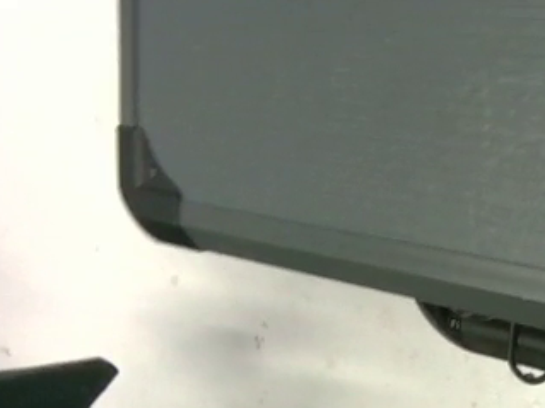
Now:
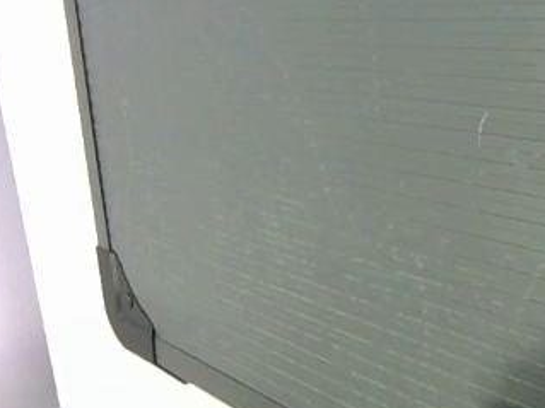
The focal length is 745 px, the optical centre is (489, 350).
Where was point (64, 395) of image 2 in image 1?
[17, 351]
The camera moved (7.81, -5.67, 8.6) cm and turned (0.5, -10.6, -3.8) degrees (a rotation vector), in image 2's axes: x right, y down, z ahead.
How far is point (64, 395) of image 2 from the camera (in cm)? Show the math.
In image 1: (17, 351)
Lens distortion: too large to triangulate
Depth by eye ≈ 65.2 cm
